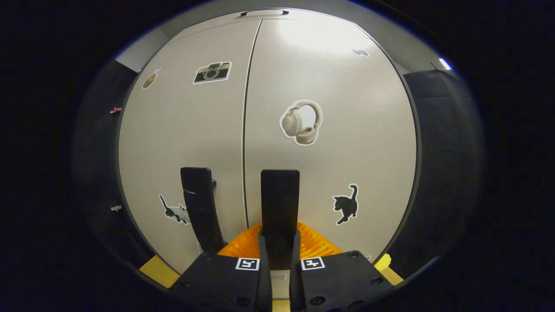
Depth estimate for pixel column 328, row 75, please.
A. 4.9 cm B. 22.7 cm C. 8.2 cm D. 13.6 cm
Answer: D
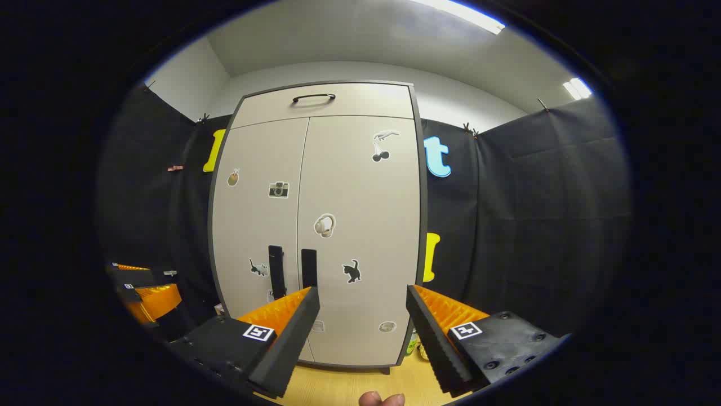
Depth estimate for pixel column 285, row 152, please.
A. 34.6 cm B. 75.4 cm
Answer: A
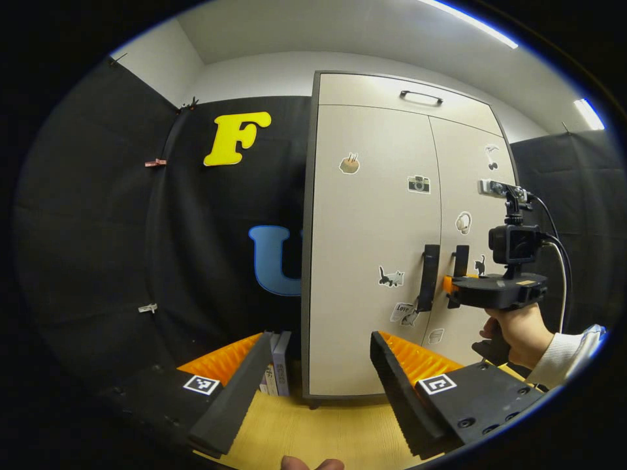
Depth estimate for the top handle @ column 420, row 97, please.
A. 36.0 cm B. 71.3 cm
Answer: A
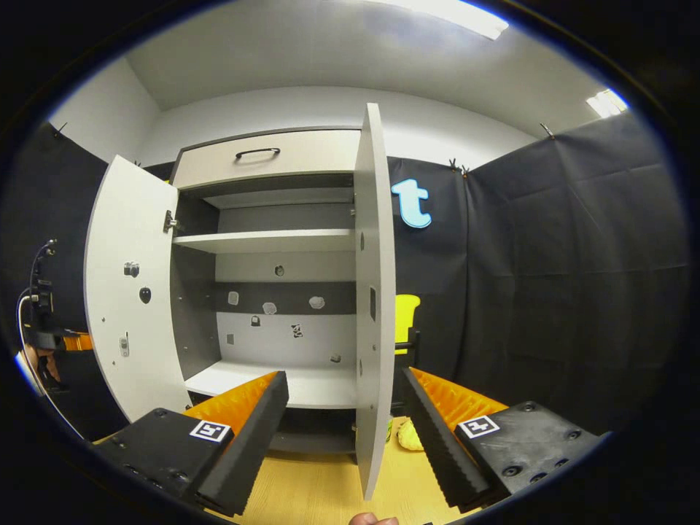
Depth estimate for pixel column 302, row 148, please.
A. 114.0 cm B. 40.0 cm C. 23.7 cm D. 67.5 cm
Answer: B
